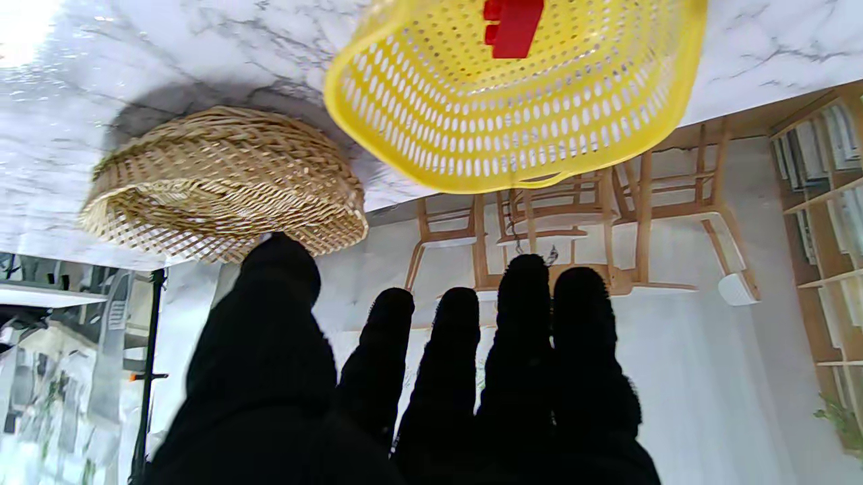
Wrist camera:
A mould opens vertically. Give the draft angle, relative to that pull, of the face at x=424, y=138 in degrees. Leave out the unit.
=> 23
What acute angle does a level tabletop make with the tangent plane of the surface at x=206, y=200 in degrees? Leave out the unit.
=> 8
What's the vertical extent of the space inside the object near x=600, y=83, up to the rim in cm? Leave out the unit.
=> 6.6
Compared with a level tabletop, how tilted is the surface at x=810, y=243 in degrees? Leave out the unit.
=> 87
